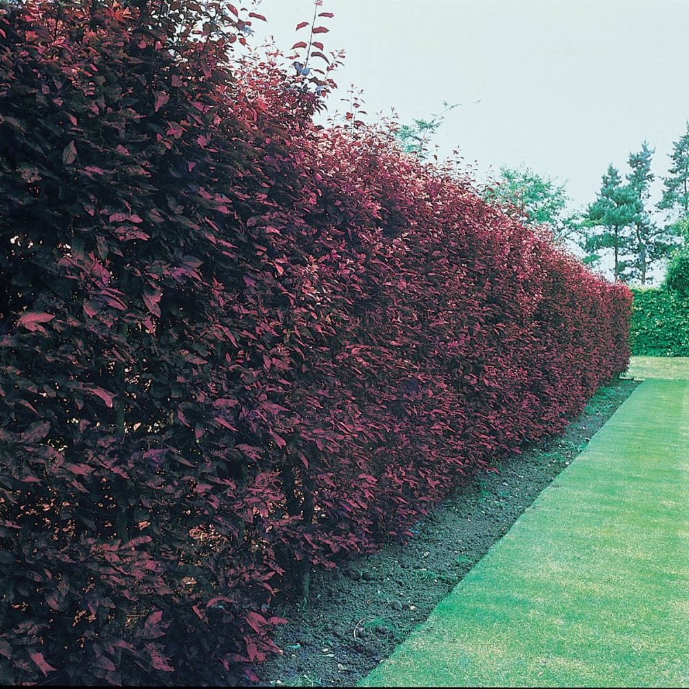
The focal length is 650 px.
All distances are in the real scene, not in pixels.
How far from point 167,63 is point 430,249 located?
9.41 ft

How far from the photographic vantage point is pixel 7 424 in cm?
233

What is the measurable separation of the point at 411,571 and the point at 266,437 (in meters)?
1.79

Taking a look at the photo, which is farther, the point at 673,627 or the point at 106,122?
the point at 673,627

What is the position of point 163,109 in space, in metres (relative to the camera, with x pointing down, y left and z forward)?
(-0.99, 0.76, 2.72)

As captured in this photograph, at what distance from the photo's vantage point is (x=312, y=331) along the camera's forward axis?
3600mm

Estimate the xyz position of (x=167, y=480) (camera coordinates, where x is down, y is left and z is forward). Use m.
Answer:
(0.59, 0.76, 2.79)

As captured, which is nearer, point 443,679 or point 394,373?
point 443,679

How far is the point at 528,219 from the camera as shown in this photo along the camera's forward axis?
811 cm

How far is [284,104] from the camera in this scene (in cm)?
339

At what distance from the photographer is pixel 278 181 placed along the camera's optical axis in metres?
3.35

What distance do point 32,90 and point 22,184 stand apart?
33 centimetres

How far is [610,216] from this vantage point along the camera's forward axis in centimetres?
5319

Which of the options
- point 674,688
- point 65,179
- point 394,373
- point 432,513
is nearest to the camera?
point 65,179

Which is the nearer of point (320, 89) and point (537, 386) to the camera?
point (320, 89)

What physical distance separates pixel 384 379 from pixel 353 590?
1.39 m

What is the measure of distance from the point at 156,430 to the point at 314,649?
1510 millimetres

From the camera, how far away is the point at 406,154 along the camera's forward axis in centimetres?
524

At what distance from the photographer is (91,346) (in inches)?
97.6

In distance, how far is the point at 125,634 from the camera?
2.66 meters

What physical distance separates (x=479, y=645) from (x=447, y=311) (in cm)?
277

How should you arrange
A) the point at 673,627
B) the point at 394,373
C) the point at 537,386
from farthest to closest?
the point at 537,386
the point at 394,373
the point at 673,627

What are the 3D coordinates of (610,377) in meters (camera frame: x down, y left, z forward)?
(0.86, -6.82, 16.56)
